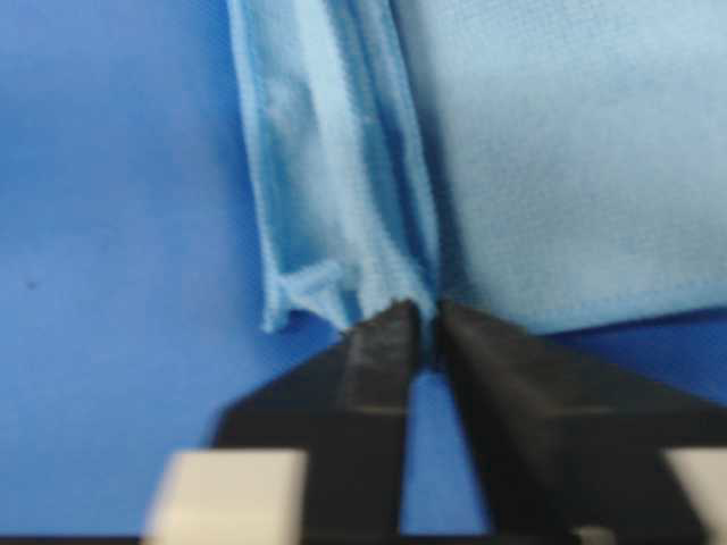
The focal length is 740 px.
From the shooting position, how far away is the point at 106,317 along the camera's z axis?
206mm

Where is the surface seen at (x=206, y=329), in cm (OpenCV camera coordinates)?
(-4.2, 1.3, 20.1)

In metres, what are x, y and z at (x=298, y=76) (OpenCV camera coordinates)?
(-0.016, -0.053, 0.190)

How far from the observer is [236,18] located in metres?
0.19

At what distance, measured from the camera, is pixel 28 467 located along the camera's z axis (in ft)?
0.69

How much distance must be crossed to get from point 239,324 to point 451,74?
3.35 inches

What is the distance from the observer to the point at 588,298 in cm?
17.5

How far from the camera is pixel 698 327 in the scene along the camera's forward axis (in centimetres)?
17.9

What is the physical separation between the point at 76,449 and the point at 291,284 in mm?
80

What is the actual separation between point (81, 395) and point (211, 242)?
2.26 inches

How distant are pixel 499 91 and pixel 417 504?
0.346ft

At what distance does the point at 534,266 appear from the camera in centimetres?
18.4

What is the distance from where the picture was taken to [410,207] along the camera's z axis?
18.4 centimetres

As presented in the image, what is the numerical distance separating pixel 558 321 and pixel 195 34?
0.406 ft

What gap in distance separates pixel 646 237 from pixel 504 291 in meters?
0.04

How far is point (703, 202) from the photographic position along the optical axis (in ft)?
0.54

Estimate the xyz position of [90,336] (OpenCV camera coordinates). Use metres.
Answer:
(-0.075, 0.015, 0.207)

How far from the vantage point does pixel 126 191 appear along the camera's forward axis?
8.09 inches
